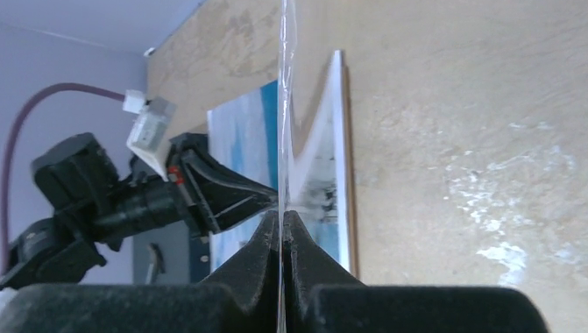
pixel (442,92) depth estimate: 32.2 centimetres
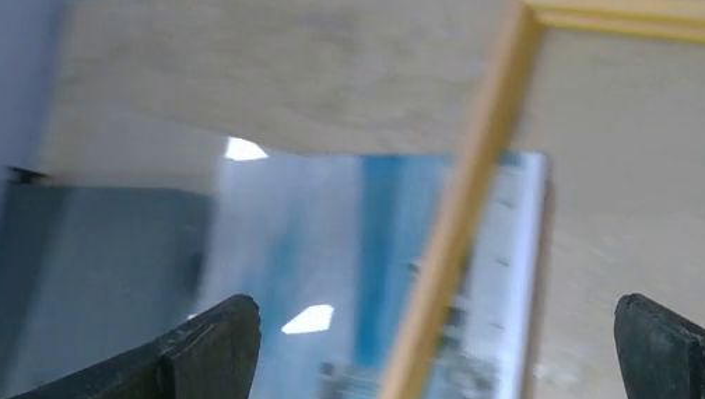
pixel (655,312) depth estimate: 11.8 centimetres
